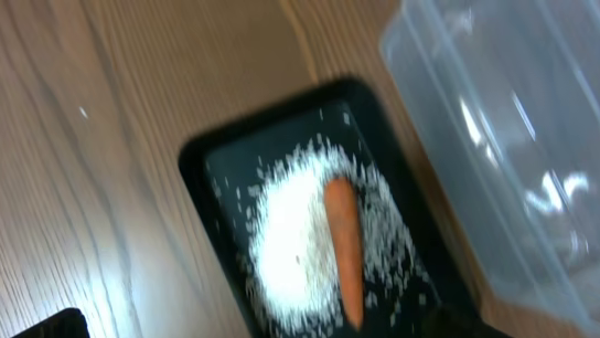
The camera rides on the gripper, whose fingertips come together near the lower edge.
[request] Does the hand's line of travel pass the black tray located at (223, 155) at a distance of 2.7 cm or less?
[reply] no
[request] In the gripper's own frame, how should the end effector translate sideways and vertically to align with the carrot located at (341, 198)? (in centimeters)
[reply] 7.9 cm right; 6.9 cm down
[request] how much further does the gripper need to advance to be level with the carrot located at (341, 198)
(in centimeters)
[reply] 22.1 cm
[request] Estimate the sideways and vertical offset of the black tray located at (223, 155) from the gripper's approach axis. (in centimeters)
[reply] 3.0 cm left; 4.2 cm down
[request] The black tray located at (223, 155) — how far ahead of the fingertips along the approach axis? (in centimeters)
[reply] 26.0 cm
